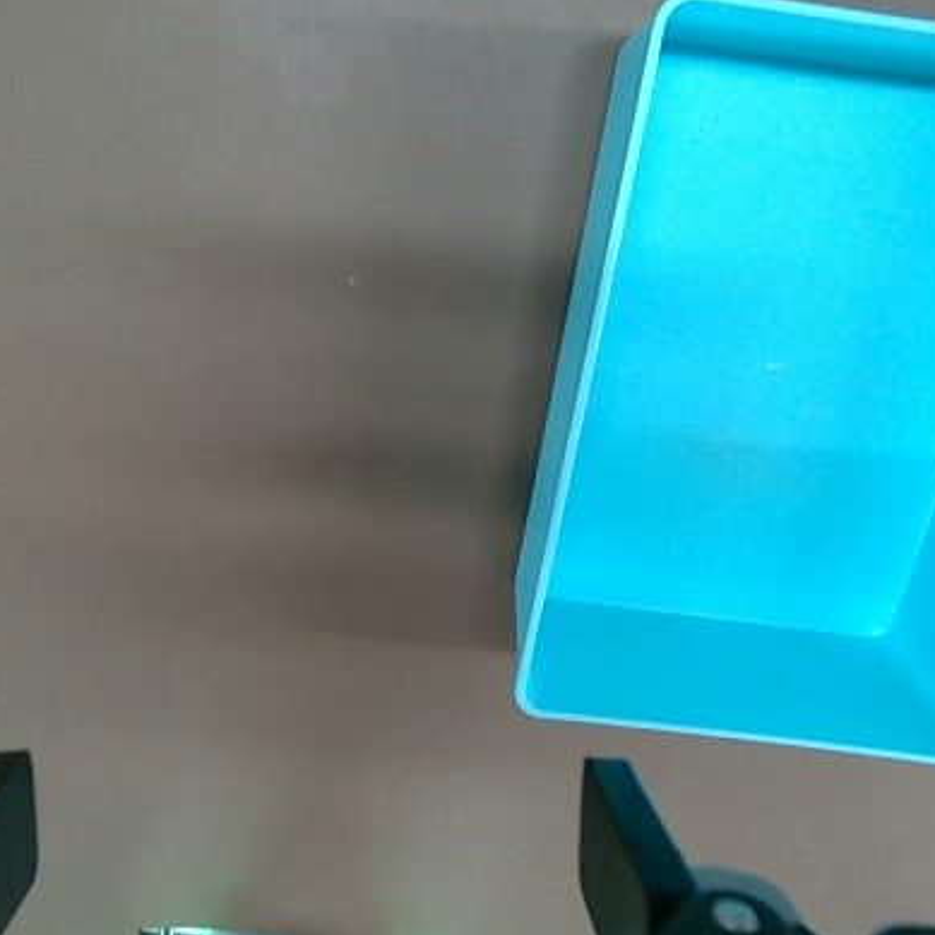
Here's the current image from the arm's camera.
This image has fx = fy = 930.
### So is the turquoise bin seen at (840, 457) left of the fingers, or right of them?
From what I can see, right.

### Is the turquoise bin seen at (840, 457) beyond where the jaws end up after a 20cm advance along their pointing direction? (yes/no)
Yes.

